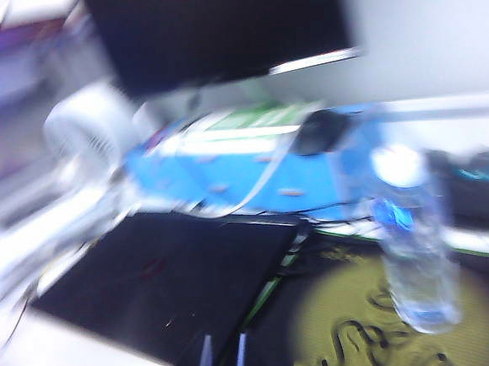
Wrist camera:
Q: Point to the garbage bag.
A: not in view
Q: Operator question: is the bottle @ (x=416, y=250) on the right of the gripper?
A: yes
